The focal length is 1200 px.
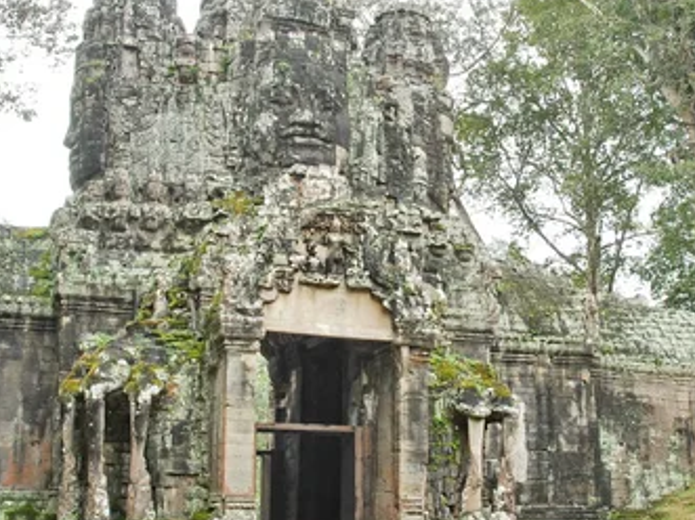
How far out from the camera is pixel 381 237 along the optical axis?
17.2m

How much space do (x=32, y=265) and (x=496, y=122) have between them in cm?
1603

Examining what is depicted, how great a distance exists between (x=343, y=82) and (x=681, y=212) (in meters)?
13.5

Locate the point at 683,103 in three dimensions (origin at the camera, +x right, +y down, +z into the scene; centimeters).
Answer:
(761, -354, 2704)

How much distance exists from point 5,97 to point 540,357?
12.3m

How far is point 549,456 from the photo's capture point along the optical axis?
70.8 ft

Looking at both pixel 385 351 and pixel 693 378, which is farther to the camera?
pixel 693 378

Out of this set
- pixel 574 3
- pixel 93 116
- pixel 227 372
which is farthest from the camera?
pixel 574 3

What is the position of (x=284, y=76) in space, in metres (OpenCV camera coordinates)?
(-1.11, -3.23, 21.19)

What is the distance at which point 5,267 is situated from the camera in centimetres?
1957

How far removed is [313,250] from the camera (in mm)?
16786

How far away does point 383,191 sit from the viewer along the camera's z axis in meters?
22.1

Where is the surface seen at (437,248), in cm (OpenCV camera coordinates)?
(162, -21, 2155)

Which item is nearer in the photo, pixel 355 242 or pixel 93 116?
pixel 355 242

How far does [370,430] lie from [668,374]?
8024 millimetres

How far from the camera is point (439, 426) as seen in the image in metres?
17.4

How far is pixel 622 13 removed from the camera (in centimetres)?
2862

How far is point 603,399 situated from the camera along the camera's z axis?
2252 cm

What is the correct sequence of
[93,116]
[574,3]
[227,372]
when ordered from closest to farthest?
[227,372]
[93,116]
[574,3]

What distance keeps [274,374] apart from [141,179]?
4.18 m

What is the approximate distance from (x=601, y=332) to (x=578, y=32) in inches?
296

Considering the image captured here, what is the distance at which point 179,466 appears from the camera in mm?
16528
